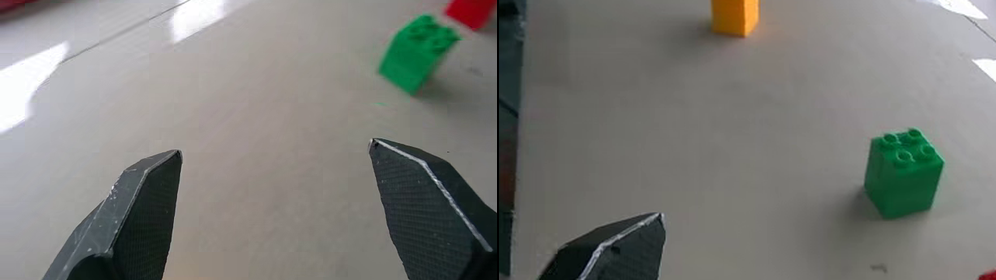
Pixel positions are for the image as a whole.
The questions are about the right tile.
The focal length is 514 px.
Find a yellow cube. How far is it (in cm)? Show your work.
Location: (735, 3)
Edges: (711, 3), (759, 3)
Apparent size = 759 - 711 = 48 px
Physical size: about 4.2 cm
Distance from the camera = focal length * physical size / apparent size = 514 * 4.2 / 48 = 45.0 cm
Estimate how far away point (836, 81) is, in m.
0.388
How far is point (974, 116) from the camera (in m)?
0.365
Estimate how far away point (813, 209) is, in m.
0.289
